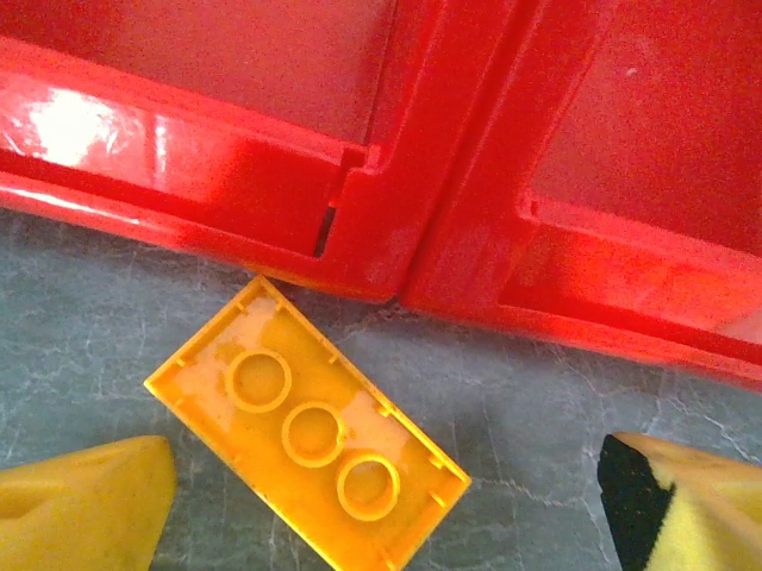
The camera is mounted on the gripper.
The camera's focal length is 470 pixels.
To center the yellow lego near (260, 386) on the tool axis, the gripper moves twenty-five millimetres left and eleven millimetres up.
Along the tool axis, the yellow lego near (260, 386) sits beyond the tool tip by nine millimetres.
